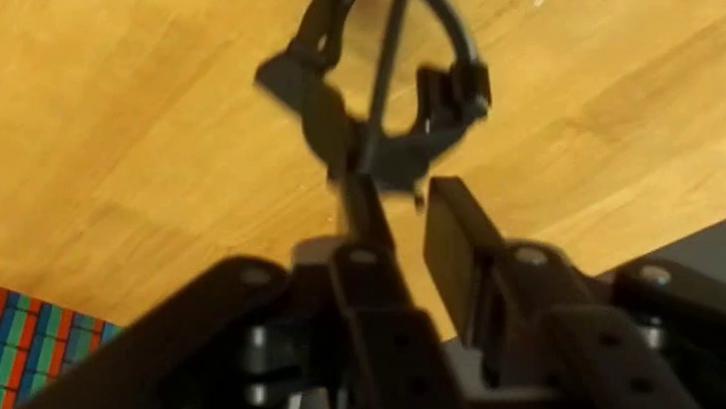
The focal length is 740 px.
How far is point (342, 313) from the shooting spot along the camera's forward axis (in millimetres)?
111

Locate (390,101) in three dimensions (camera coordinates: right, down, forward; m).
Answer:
(0.013, -0.051, 0.370)

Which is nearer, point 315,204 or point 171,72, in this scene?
point 171,72

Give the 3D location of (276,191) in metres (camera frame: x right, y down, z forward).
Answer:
(-0.051, -0.008, 0.426)

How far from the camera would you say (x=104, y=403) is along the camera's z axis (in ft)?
0.29

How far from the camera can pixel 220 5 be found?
0.31 m

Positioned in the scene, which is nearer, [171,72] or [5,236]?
[171,72]

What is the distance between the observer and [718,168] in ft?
1.37

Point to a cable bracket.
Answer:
(399,156)

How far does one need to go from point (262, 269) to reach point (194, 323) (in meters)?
0.02

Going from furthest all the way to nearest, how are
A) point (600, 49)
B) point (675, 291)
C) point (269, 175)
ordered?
point (269, 175) > point (600, 49) > point (675, 291)

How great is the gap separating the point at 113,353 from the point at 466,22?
10.35 inches

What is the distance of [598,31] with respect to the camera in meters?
0.34

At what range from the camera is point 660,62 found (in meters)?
0.35

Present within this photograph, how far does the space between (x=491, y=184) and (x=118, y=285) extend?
0.877 feet

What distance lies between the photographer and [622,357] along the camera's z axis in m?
0.10

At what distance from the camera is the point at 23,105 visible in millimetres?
357

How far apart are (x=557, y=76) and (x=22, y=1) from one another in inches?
9.74
